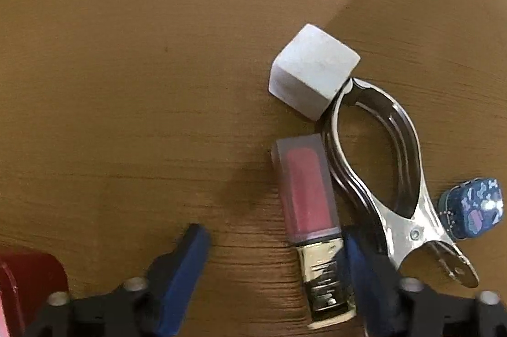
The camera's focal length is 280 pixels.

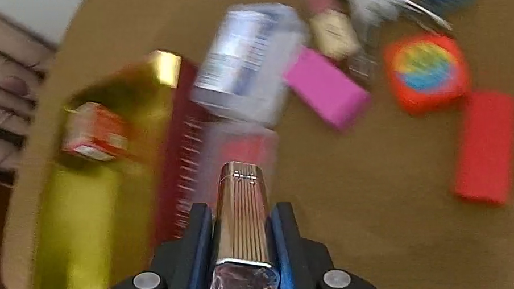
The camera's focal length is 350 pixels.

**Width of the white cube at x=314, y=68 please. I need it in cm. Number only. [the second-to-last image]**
3

